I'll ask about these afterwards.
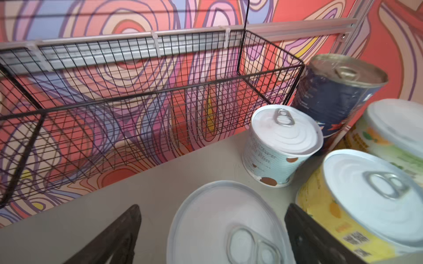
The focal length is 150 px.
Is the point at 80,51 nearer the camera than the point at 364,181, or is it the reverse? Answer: point at 364,181
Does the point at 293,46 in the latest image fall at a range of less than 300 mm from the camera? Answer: No
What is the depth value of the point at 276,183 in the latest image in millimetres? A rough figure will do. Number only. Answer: 176
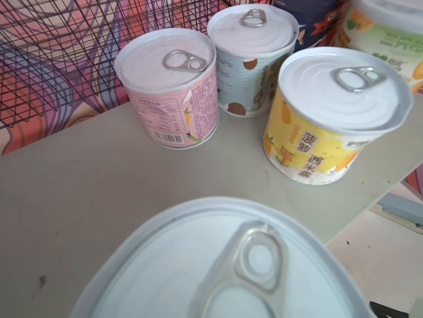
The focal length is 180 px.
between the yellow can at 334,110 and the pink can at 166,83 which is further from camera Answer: pink can
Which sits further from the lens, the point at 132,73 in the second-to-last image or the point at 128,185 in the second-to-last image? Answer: point at 132,73 in the second-to-last image
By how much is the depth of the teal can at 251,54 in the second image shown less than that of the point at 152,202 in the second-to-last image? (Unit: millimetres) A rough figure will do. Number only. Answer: 38
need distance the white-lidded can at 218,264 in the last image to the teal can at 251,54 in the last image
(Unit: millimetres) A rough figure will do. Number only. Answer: 127
